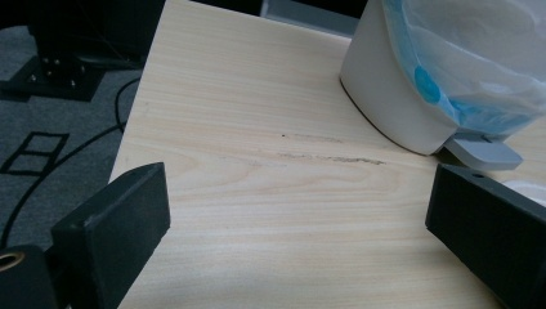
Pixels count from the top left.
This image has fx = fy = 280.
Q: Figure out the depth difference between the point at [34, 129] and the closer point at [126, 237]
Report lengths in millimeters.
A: 944 millimeters.
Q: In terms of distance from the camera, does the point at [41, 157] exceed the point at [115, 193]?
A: Yep.
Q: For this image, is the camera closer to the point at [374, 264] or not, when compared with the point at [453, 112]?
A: Yep.
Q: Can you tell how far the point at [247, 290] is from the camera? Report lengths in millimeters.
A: 137 millimeters.
